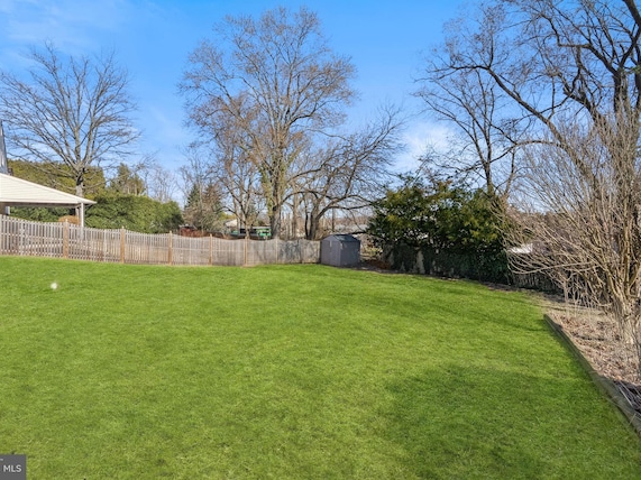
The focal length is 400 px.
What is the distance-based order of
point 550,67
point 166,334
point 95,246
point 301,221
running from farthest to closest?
point 301,221 > point 550,67 > point 95,246 > point 166,334

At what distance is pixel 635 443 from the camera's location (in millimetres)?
3429

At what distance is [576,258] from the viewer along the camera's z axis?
710cm

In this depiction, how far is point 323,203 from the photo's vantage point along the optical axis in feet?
87.7

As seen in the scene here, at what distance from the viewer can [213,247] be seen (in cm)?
1586

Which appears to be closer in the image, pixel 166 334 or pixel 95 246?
pixel 166 334

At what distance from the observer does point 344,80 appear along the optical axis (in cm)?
2326

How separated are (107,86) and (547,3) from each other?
25.5m

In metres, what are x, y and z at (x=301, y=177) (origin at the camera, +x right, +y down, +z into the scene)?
(-1.31, -4.24, 27.02)

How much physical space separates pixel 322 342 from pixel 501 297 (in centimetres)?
750

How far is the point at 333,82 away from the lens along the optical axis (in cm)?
2318

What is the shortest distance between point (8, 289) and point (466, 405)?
772 cm

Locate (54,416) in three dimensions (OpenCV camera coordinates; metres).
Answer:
(-2.26, 1.50, 3.30)

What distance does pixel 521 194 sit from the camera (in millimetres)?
8161

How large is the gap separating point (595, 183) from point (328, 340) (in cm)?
487

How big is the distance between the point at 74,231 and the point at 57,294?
5.63 meters

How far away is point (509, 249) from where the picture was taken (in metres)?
10.4

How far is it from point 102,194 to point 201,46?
1411 centimetres

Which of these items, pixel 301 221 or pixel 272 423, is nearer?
pixel 272 423

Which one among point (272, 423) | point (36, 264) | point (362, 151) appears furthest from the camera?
point (362, 151)

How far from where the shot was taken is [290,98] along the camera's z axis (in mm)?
23842

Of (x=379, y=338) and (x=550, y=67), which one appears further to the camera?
(x=550, y=67)

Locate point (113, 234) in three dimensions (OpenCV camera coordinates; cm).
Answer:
(-670, -17, 1268)
